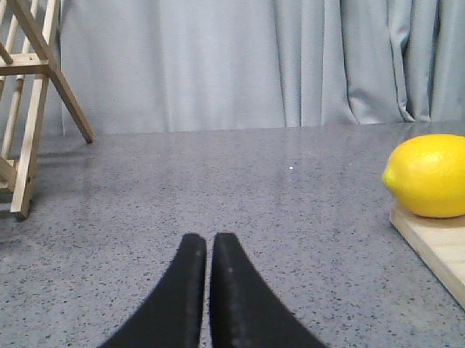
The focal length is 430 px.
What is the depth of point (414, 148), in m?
0.332
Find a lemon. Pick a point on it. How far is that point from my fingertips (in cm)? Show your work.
Where the fingertips would meet: at (208, 263), depth ≈ 11.6 cm
Lemon: at (434, 176), depth ≈ 31.5 cm
Forward = object depth - fingertip depth = 31.5 - 11.6 = 19.9 cm
Right of the fingertips ≈ 16.3 cm
Down from the fingertips ≈ -0.8 cm
Total distance = √(forward² + right² + down²) = √(19.9² + 16.3² + (-0.8)²) = 25.7 cm
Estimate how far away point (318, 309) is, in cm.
27.5
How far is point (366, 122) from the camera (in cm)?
72.2
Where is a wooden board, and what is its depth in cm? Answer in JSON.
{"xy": [452, 245], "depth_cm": 30.3}
